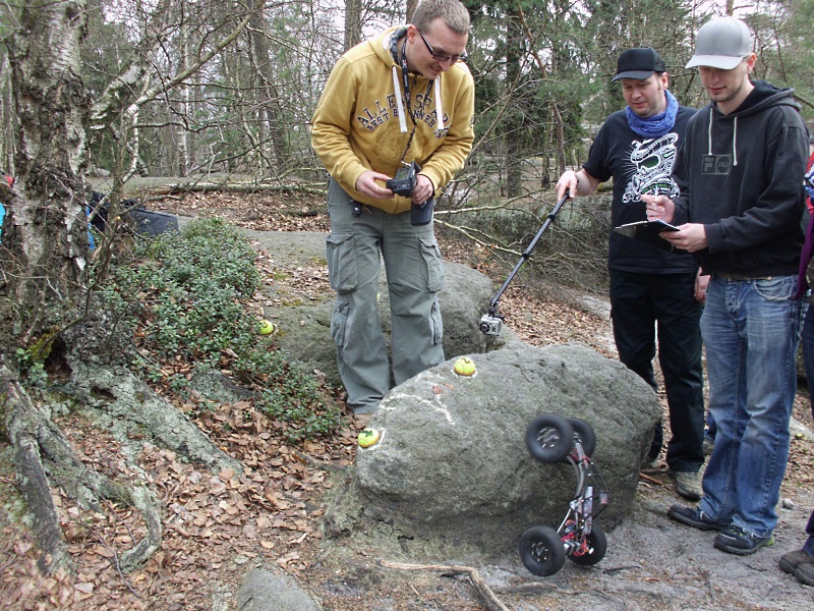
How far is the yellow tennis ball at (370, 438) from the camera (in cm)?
331.6
